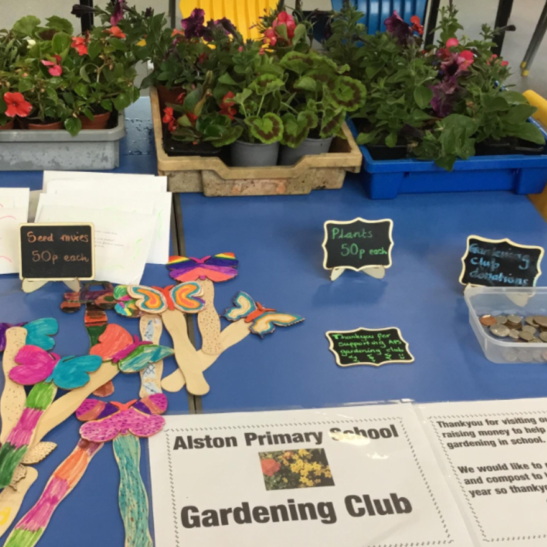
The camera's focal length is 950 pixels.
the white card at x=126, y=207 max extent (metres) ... 0.18
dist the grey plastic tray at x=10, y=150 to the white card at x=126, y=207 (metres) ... 0.23
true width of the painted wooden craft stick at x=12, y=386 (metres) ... 0.02
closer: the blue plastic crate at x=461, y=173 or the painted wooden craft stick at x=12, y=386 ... painted wooden craft stick
